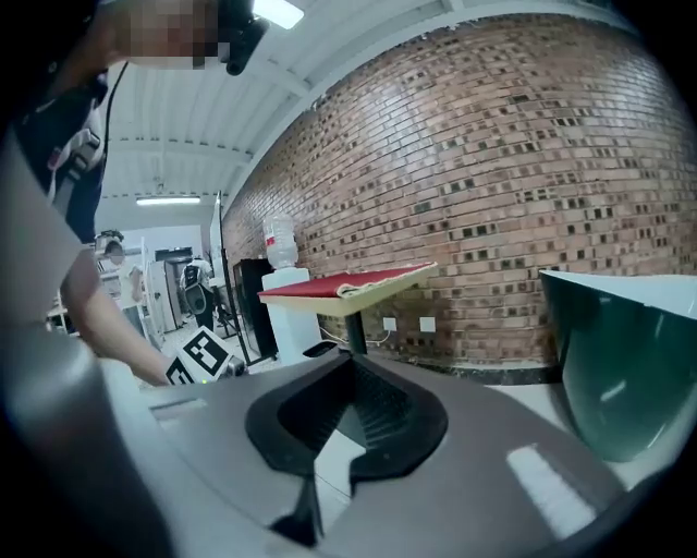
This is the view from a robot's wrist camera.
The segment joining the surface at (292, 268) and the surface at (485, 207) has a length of 127.2 cm.
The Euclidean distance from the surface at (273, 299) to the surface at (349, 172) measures 97.9 cm.
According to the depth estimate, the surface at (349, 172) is 105.0 cm from the camera.
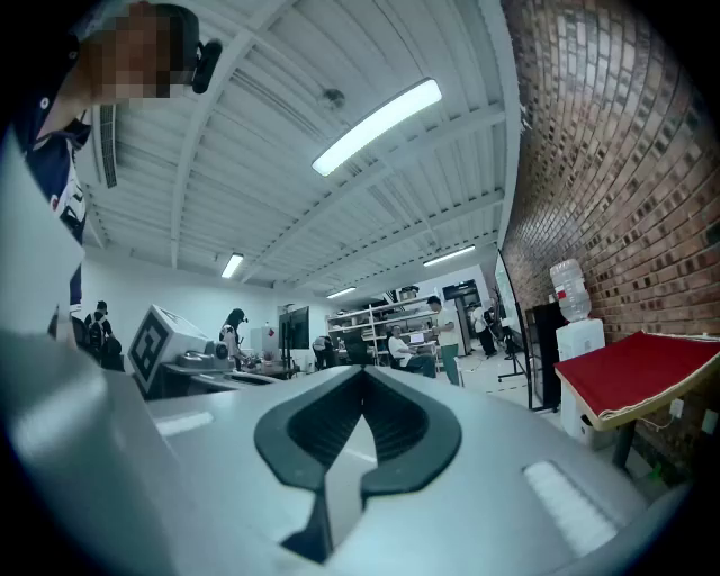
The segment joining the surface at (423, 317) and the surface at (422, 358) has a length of 180.6 cm.
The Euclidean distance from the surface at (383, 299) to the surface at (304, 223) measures 331.8 cm.
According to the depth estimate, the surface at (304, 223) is 231.5 cm from the camera.
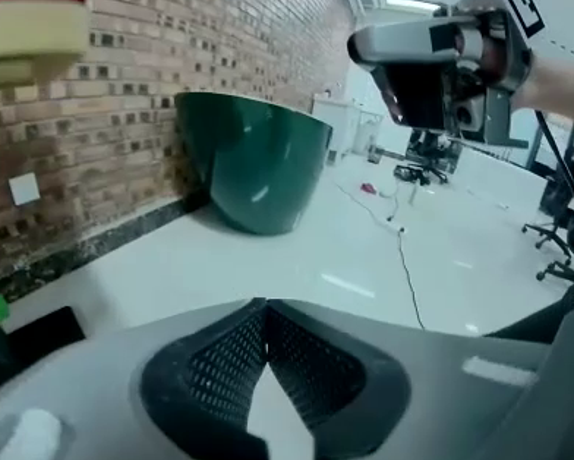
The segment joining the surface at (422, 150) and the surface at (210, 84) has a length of 313.1 cm.
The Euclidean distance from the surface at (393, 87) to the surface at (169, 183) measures 108.2 cm.
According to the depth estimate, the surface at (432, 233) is 146.3 cm from the camera.
